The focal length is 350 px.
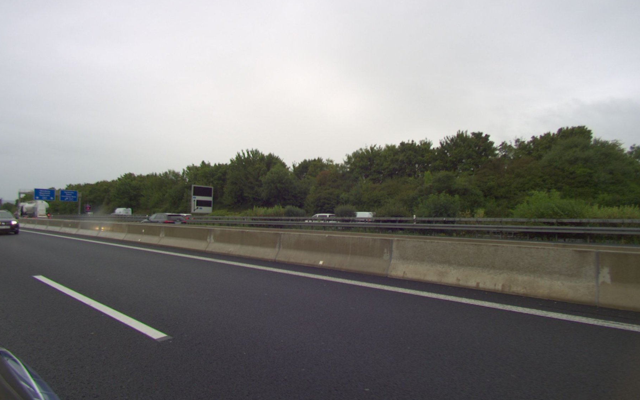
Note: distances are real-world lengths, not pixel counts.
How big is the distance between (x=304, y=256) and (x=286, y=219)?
22.9 meters

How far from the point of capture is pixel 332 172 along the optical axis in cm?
6379

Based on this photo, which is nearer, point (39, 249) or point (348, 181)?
point (39, 249)

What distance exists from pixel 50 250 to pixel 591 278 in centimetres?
1663

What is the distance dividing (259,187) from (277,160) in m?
6.97

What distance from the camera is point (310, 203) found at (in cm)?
5811

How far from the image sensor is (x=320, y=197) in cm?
5637

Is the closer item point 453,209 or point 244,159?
point 453,209

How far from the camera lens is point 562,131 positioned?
150 feet

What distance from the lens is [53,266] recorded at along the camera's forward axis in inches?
365

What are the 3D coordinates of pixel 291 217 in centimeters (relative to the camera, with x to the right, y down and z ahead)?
(-271, 156, 3294)

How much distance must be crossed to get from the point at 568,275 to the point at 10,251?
680 inches

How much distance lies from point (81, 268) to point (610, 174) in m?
47.8

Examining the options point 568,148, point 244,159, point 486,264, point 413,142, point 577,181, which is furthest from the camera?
point 244,159

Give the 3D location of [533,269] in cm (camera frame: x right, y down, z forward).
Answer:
(360, 114, 606)

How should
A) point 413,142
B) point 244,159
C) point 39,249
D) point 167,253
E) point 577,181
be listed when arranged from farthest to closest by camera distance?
point 244,159
point 413,142
point 577,181
point 39,249
point 167,253

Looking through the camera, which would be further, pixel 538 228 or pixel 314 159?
pixel 314 159

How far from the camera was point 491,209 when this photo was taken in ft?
134

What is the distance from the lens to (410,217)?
26.1 meters

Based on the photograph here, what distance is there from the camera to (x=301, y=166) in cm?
7402

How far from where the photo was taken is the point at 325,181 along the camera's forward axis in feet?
204

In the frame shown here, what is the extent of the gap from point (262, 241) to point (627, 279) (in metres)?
8.01

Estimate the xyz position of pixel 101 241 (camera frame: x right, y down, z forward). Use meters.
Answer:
(-10.64, 1.97, 16.89)
